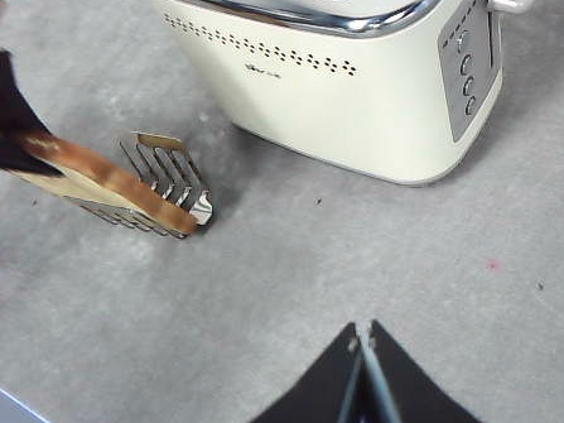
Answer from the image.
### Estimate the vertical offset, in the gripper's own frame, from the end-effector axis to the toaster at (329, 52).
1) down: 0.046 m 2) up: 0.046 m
2

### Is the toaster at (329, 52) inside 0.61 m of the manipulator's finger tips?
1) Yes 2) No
1

